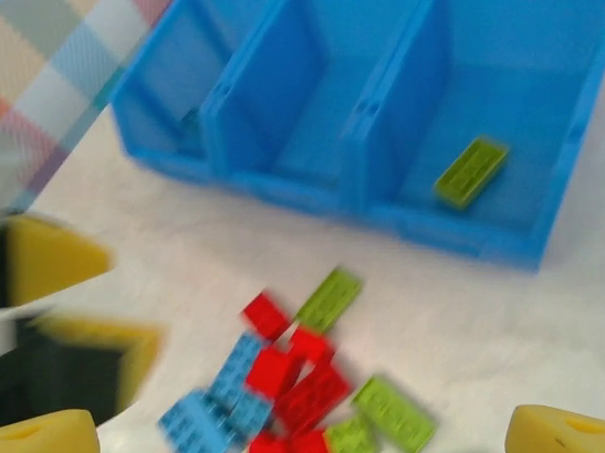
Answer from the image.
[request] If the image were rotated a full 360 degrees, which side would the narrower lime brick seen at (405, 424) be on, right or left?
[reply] right
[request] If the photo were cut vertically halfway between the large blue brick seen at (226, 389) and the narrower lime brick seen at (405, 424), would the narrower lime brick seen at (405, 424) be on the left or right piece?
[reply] right
